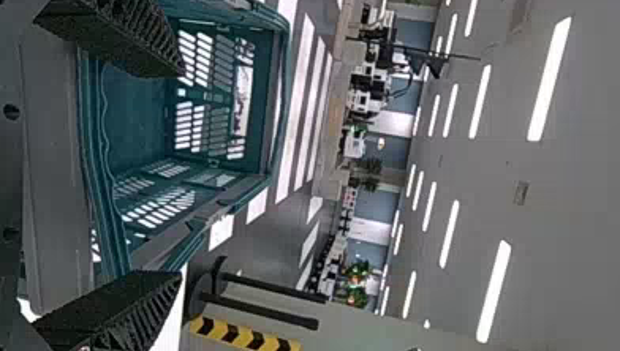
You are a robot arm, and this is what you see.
Operator: Tell me the distance from the viewpoint to the point at (472,49). Use feet. Roughly is fine.
Robot: 23
Operator: Tell me the distance from the viewpoint to the point at (535,89). Use feet. Roughly is fine.
Robot: 13
Operator: Tell me the distance from the viewpoint to the point at (315,2). Use feet. Roughly is fine.
Robot: 14
Operator: Tell me the distance from the viewpoint to the point at (595,323). Use feet. Roughly is fine.
Robot: 8
